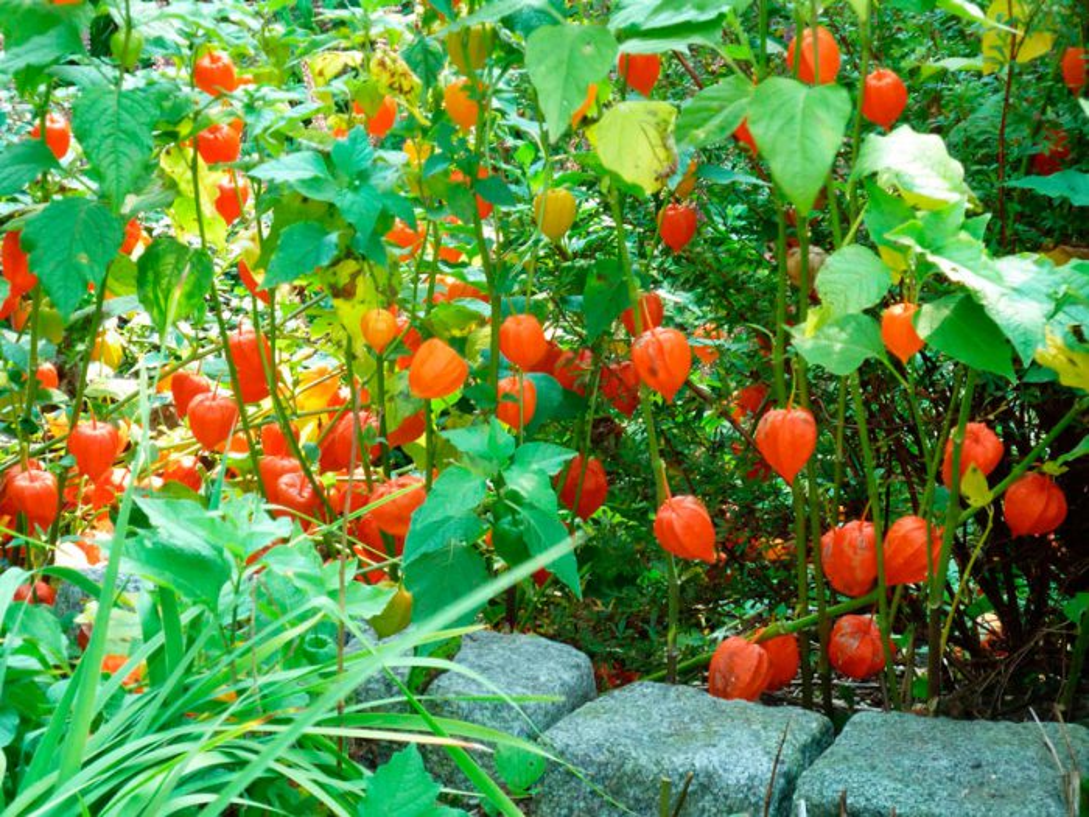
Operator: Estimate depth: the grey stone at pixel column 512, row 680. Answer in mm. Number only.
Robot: 1568
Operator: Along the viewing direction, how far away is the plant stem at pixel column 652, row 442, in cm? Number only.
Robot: 155.6
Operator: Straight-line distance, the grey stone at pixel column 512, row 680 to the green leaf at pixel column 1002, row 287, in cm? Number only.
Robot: 51.0
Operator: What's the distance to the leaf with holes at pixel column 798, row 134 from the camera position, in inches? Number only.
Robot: 51.3
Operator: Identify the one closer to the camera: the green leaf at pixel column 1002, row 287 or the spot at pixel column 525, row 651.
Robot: green leaf at pixel column 1002, row 287
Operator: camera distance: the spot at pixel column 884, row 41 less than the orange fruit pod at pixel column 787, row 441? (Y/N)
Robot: N
